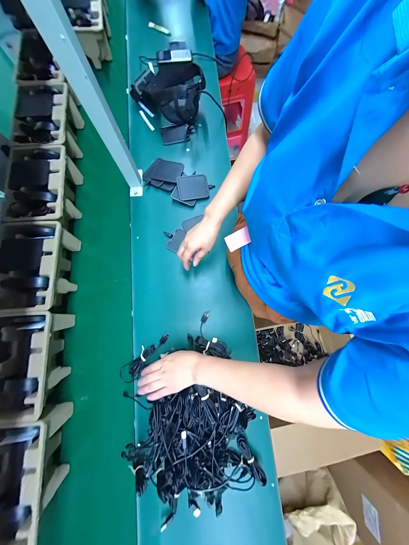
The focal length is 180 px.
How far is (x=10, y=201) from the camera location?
0.453 meters

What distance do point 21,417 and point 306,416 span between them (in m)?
0.547

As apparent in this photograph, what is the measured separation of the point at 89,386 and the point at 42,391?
129 mm

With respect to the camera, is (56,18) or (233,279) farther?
(233,279)

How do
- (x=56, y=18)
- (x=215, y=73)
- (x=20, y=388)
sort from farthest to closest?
(x=215, y=73) > (x=20, y=388) > (x=56, y=18)

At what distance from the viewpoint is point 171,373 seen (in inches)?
14.18

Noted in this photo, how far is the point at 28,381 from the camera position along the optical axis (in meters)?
0.392

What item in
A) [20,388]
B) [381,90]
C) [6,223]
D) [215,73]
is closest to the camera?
[381,90]

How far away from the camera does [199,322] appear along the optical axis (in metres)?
0.528

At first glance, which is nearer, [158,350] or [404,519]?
[158,350]

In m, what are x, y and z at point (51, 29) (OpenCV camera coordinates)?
(-0.215, -0.342, 0.249)

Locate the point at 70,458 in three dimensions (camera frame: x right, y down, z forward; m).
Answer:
(-0.351, 0.486, 0.463)

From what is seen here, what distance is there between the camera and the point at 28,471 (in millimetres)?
350

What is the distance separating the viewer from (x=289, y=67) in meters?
0.221

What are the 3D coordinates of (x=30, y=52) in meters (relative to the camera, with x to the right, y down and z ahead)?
(-0.513, -0.648, 0.522)

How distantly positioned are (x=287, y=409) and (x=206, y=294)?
35.5 cm

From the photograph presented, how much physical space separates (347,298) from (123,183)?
2.714 feet

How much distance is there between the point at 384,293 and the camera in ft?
0.490

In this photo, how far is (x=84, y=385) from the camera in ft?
1.604

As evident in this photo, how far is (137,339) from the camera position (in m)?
0.492

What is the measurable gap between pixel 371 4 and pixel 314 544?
5.438ft

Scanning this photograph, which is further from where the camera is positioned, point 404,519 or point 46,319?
point 404,519

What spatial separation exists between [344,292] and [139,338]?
0.479 meters
